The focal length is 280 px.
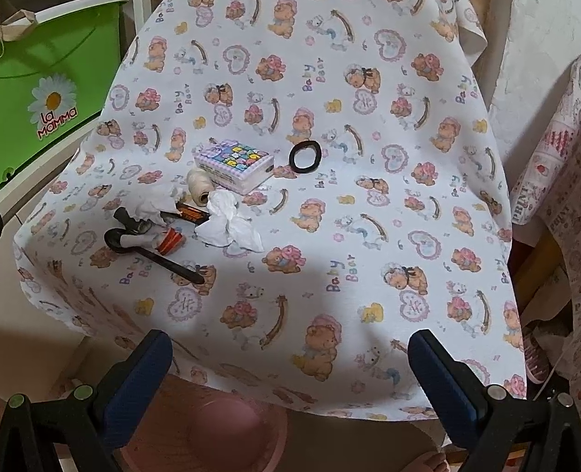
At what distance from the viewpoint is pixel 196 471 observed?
35.8 centimetres

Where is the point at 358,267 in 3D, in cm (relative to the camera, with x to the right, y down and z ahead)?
(5.5, 2.5, 22.1)

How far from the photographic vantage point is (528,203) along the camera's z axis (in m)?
0.296

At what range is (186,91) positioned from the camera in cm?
31.0

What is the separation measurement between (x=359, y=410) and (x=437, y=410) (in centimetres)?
11.7

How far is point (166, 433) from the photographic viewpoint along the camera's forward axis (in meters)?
0.385

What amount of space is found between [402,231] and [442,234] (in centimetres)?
4.5

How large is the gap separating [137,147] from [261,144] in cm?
18.6

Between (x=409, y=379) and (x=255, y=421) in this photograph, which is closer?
(x=409, y=379)

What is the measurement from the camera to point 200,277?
0.209 meters

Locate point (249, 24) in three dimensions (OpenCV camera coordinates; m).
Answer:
(-0.045, -0.233, 0.245)

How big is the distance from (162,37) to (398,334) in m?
0.403

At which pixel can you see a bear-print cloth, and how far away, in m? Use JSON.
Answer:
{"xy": [337, 261], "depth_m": 0.225}

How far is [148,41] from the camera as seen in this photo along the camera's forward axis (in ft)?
0.859

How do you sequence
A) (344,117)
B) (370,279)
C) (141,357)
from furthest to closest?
1. (344,117)
2. (370,279)
3. (141,357)

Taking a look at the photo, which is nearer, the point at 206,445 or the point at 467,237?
the point at 467,237

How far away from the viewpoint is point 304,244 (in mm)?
239

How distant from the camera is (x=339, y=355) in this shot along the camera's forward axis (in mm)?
167
